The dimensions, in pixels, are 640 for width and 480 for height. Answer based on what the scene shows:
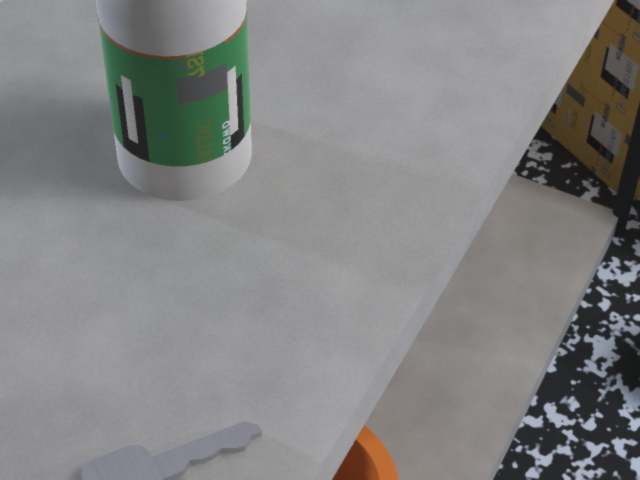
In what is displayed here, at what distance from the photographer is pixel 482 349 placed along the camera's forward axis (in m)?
0.725

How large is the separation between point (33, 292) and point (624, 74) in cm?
46.6

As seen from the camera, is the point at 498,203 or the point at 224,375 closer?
the point at 224,375

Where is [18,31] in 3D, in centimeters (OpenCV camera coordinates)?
(-10.5, -7.3, 47.6)

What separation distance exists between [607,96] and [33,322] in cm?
48.6

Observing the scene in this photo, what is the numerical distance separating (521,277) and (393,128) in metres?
0.331

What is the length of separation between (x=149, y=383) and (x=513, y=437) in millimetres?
367

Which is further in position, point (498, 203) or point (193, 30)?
point (498, 203)

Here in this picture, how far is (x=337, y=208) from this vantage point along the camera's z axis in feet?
1.379

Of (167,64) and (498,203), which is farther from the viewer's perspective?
(498,203)

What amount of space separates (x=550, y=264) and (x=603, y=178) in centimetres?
9.3

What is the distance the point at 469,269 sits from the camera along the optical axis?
0.763 meters

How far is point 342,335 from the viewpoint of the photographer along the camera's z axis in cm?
38.7

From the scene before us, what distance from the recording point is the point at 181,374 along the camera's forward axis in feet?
1.238

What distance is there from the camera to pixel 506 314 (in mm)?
741

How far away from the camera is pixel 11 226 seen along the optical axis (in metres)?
0.414

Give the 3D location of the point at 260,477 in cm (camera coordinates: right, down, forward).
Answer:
(-1.5, 6.2, 35.5)

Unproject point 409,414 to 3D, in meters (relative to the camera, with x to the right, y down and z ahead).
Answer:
(0.046, 0.089, 0.696)

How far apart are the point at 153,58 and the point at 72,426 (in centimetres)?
10.3

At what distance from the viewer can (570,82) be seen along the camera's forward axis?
32.23 inches

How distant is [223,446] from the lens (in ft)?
1.175
